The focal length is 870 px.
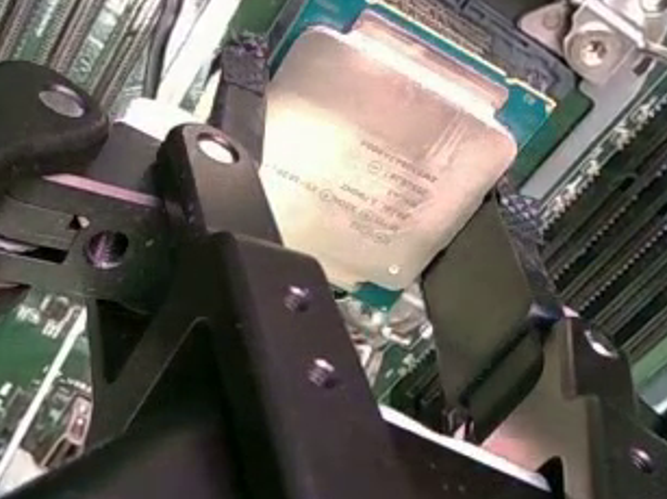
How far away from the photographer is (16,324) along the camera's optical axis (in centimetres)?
19.8

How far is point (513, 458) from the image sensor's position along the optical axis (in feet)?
0.36

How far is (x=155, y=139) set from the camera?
116 mm

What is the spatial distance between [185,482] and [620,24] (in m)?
0.12

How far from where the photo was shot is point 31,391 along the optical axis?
0.687 feet

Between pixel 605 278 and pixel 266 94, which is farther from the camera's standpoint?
pixel 605 278

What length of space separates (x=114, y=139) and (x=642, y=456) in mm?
74

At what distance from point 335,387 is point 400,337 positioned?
11.8 centimetres

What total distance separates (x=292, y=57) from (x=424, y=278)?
0.05 metres

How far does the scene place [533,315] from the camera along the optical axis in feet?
0.42

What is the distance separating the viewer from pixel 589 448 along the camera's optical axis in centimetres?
9.4

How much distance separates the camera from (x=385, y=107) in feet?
0.46

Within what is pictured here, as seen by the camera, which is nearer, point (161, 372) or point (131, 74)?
point (161, 372)

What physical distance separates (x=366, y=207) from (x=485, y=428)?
0.145ft

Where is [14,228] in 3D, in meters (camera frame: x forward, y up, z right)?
(0.098, 0.002, -0.037)

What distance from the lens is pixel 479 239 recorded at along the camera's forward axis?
14.9cm

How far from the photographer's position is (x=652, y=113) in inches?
6.50

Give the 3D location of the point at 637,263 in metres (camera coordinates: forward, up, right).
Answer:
(0.181, -0.003, 0.063)

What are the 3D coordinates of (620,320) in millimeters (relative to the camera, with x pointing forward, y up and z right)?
(189, -15, 62)

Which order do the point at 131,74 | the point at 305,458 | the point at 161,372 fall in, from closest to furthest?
1. the point at 305,458
2. the point at 161,372
3. the point at 131,74

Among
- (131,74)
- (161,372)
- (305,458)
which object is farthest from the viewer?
(131,74)

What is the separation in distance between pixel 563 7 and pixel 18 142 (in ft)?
0.33

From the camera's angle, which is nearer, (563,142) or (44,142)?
(44,142)
